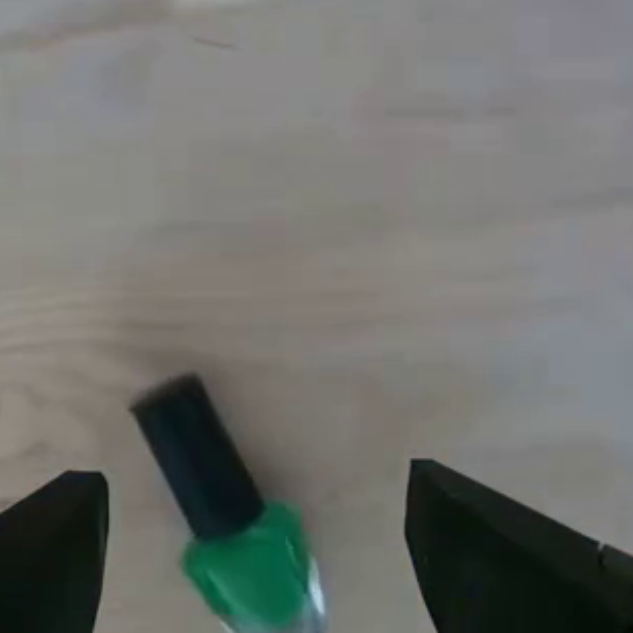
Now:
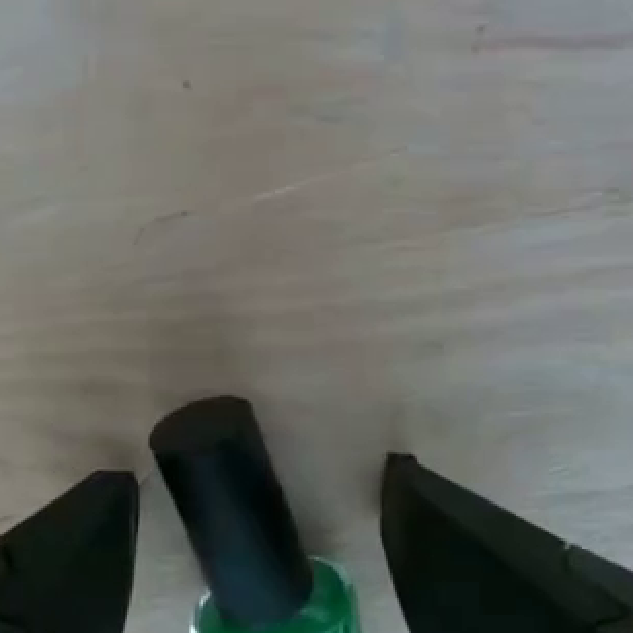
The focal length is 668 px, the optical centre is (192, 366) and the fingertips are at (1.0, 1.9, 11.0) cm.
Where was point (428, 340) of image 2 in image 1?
[359, 322]
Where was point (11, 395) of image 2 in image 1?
[51, 352]
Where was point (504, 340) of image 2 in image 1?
[417, 323]
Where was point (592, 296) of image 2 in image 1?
[476, 292]
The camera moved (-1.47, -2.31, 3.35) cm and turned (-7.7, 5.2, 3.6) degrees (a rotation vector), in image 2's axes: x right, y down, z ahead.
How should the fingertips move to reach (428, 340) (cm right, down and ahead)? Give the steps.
Same point in image 1: (359, 322)
Lens distortion: small
Without the rotation = (359, 322) rotated by (7.7, -5.2, -3.6) degrees = (292, 224)
Disparity in x = 292 - 428 = -136 px
Pixels from centre = 292 - 192 = 100 px
Depth = (focal length * move right - pixels from centre * move ahead) / disparity = (668 * (-1.47) - 100 * 3.35) / (-136) = (-981.96 - 335) / (-136) = -1316.96 / (-136) = 9.7 cm
Right of the camera = (x - centre x) * depth / focal length = (428 - 192) * 9.7 / 668 = 3.4 cm
Down from the camera = (y - centre y) * depth / focal length = (340 - 366) * 9.7 / 668 = -0.4 cm
From the fingertips = (right, down, depth) - fingertips = (3.4, -0.4, 9.7) - (1.0, 1.9, 11.0) = (2.4, -2.3, -1.3) cm
Is that point where the fingertips would close? no
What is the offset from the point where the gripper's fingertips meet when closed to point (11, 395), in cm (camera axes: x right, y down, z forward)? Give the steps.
Same point in image 1: (51, 352)
Lens distortion: small
Without the rotation = (51, 352) rotated by (7.7, -5.2, -3.6) degrees = (-19, 271)
Disparity in y = 271 - 395 = -124 px
Pixels from centre = 271 - 366 = -95 px
Depth = (focal length * move down - pixels from centre * move ahead) / disparity = (668 * (-2.31) - (-95) * 3.35) / (-124) = (-1543.08 - (-318.25)) / (-124) = -1224.83 / (-124) = 9.9 cm
Right of the camera = (x - centre x) * depth / focal length = (11 - 192) * 9.9 / 668 = -2.7 cm
Down from the camera = (y - centre y) * depth / focal length = (395 - 366) * 9.9 / 668 = 0.4 cm
From the fingertips = (right, down, depth) - fingertips = (-2.7, 0.4, 9.9) - (1.0, 1.9, 11.0) = (-3.7, -1.5, -1.1) cm
Is that point where the fingertips would close? maybe
